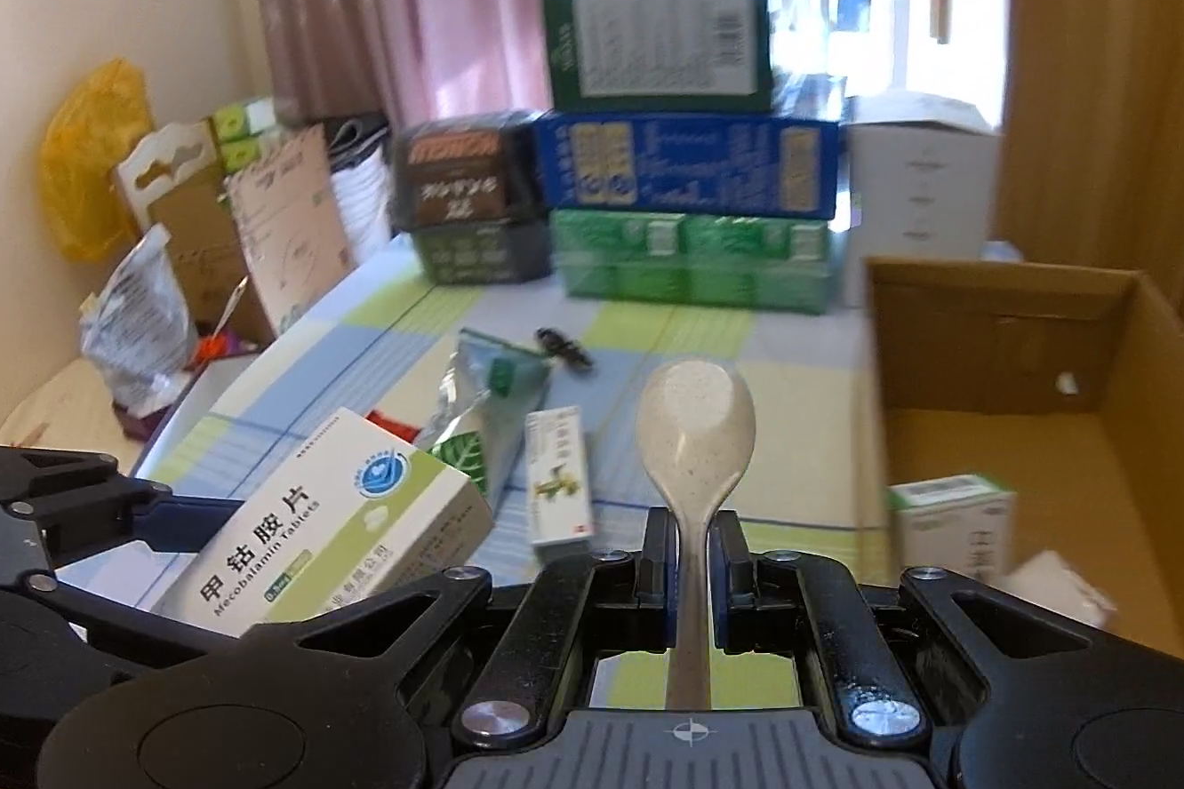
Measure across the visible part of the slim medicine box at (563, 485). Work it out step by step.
Real size ~ 4.2 cm
Edges: (526, 489), (589, 483)
Size in the image = sqrt((589 - 526)**2 + (489 - 483)**2) = 63 px
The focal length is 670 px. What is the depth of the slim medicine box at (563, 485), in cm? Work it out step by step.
Distance = focal length * real size / size in the image = 670 * 4.2 / 63 = 44.7 cm
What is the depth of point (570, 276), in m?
0.65
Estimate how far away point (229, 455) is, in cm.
49.2
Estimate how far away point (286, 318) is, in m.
1.23
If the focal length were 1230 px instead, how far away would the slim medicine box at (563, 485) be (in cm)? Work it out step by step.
Distance = focal length * real size / size in the image = 1230 * 4.2 / 63 = 82.0 cm
